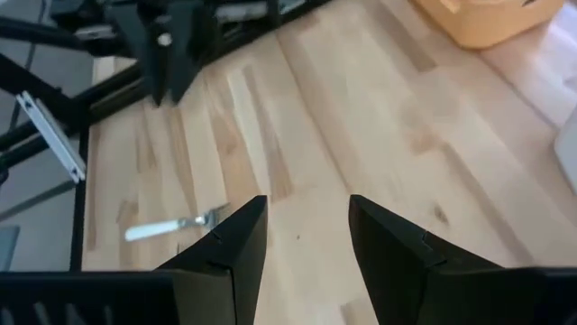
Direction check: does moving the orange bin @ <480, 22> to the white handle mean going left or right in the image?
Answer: Left
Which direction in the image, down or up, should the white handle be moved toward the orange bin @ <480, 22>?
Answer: Up
